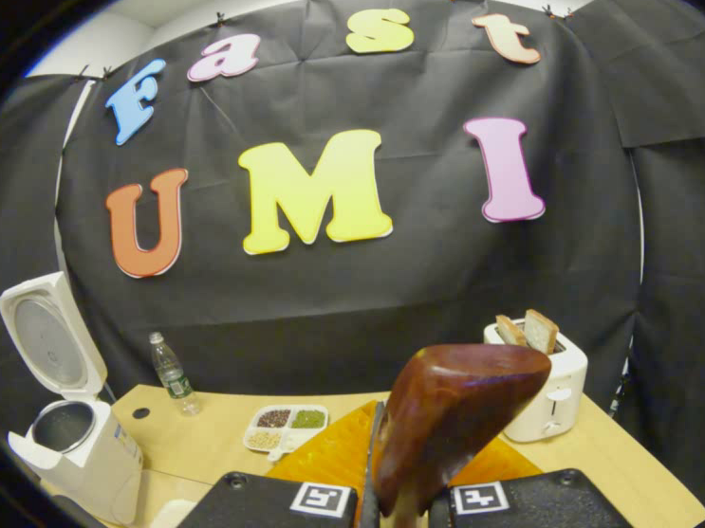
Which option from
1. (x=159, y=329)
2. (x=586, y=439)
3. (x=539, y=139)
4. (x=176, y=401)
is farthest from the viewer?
(x=159, y=329)

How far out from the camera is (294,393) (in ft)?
2.318

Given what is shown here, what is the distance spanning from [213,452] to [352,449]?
0.529m

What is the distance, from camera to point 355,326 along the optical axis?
26.96 inches

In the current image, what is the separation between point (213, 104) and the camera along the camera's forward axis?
0.674 meters

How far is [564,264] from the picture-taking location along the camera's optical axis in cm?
63.4

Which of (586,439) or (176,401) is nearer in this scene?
(586,439)

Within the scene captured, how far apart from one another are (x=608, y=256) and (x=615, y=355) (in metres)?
0.358

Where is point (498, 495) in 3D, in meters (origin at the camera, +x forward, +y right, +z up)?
(0.051, 0.036, -0.070)

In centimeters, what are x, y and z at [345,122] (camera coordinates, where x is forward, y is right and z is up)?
(68.0, -2.9, 39.6)

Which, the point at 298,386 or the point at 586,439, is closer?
the point at 586,439

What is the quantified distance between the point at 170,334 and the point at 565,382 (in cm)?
89.1

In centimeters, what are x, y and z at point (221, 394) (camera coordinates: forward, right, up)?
(65.5, -34.6, -36.2)

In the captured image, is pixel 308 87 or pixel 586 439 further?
pixel 308 87

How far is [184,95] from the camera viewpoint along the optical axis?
2.194 feet

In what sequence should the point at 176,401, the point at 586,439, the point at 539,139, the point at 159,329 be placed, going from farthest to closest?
the point at 159,329 → the point at 539,139 → the point at 176,401 → the point at 586,439

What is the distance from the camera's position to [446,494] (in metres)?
0.060

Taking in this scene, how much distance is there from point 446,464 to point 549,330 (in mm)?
426

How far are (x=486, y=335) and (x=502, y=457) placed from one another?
0.447 metres

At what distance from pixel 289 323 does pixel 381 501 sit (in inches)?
25.69

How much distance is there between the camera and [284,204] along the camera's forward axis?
69.6 centimetres

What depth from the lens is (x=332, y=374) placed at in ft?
2.287

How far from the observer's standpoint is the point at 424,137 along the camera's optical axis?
2.174ft
